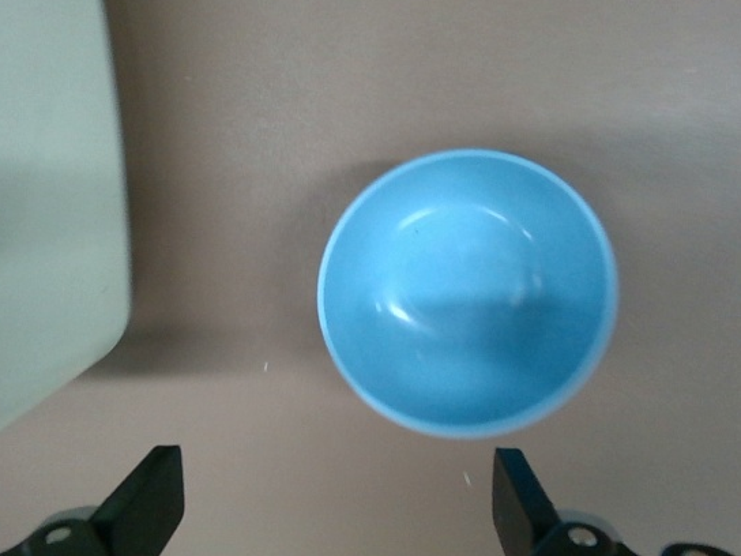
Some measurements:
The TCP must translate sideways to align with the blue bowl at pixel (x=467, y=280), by 58 mm to the right.
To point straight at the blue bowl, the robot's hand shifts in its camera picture up.
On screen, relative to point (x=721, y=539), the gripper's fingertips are higher.
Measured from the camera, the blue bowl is 263 mm away.
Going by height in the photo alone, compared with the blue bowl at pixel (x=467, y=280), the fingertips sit lower.
